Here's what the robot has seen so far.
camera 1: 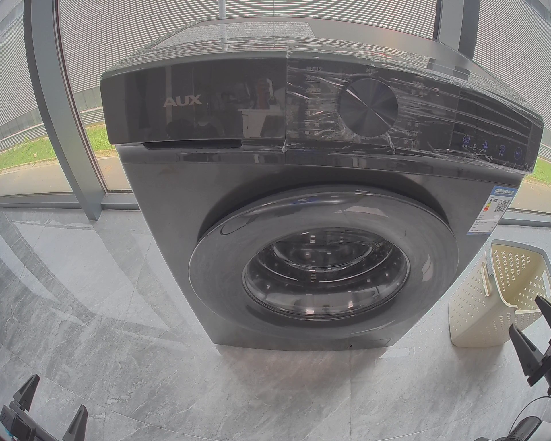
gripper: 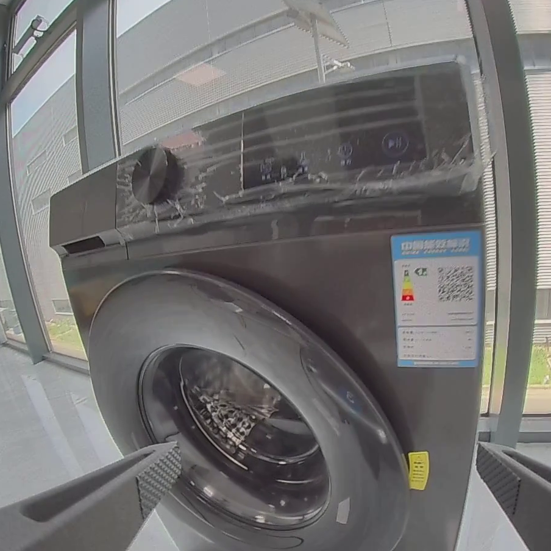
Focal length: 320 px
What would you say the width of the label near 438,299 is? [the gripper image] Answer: About 67 mm
